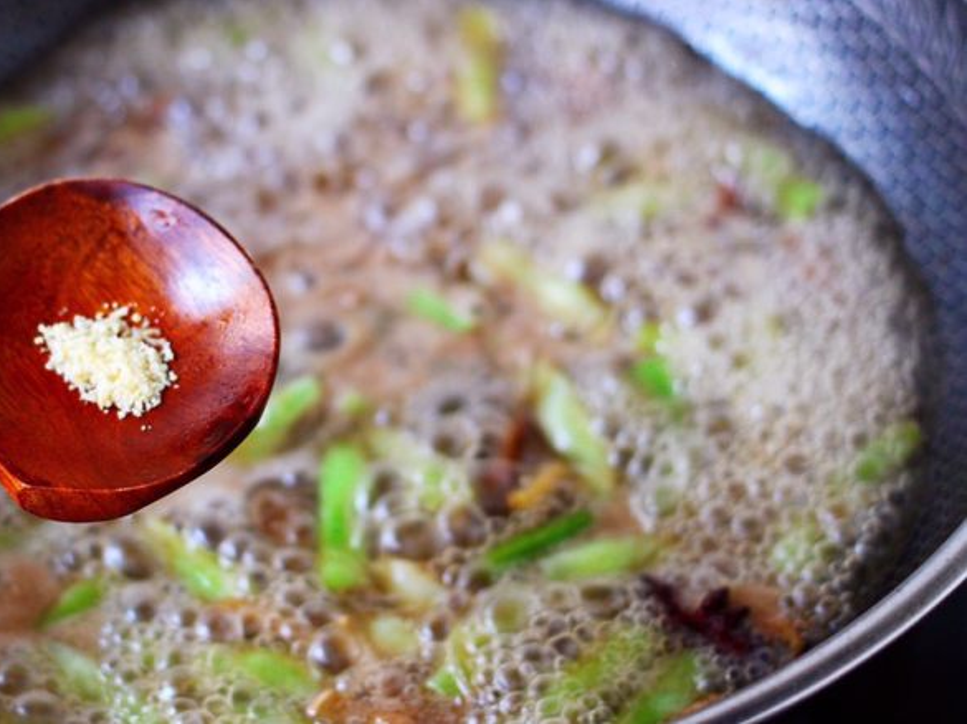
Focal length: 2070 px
how wide the green onion piece near (341,518) is? (Unit: centimetres) Digits only.
0.9

Could you estimate how far the green onion piece near (341,518) is from the camera? (Unit: centimetres) Digits only.
42.7

